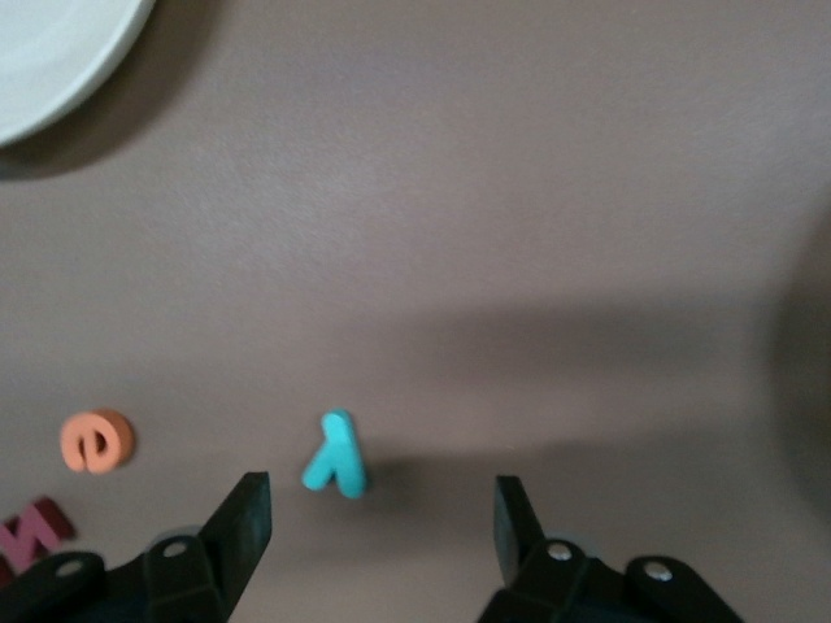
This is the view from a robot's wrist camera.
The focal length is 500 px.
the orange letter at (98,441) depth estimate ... 0.201 m
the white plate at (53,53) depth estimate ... 0.184 m
